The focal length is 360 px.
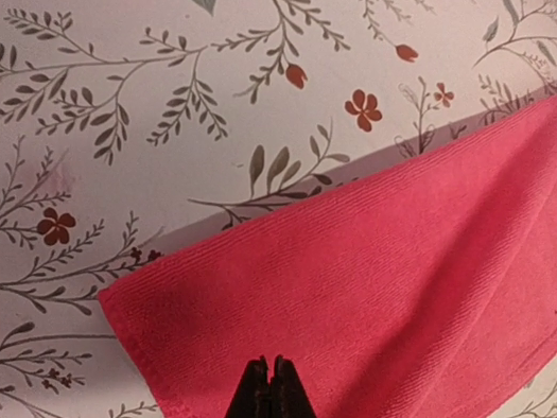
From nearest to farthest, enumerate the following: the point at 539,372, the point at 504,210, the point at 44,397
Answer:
the point at 44,397 → the point at 504,210 → the point at 539,372

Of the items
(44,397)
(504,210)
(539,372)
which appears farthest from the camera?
(539,372)

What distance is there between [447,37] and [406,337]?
0.143m

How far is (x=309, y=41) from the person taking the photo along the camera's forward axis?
0.452ft

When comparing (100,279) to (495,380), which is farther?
(495,380)

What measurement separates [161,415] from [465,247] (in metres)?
0.139

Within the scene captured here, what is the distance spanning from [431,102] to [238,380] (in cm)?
14.2

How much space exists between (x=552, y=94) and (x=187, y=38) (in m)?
0.214

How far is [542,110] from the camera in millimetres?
158

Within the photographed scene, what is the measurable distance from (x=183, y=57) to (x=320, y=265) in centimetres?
9.3

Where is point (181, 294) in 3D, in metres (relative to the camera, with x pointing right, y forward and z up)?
(-0.032, 0.117, -0.029)

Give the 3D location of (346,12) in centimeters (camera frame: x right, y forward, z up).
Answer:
(3.1, 14.2, 8.7)

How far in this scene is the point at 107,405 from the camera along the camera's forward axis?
114 mm

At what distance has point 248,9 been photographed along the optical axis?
0.434 ft

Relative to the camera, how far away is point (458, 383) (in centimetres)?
13.9

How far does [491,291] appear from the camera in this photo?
0.423 feet

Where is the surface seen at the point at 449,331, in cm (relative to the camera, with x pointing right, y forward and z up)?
(6.6, 12.5, -4.8)

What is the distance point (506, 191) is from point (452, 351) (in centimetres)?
7.6

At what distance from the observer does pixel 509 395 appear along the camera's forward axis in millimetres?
153

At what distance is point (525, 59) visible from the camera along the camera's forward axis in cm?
17.1

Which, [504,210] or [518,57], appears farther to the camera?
[518,57]

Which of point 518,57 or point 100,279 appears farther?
point 518,57

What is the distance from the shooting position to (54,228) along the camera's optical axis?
11.3 centimetres
